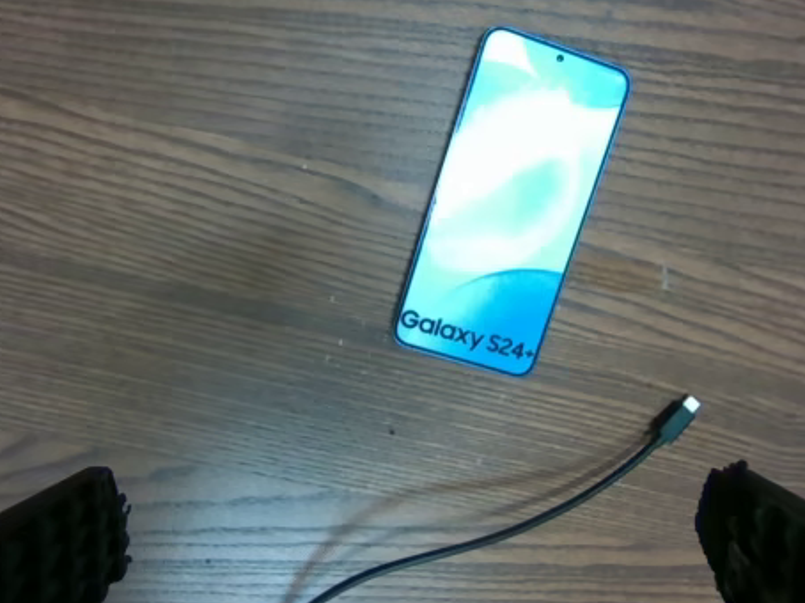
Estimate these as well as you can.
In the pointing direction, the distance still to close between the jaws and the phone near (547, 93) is 21.5 cm.
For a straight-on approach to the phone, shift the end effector 6.9 cm right and 3.9 cm up.
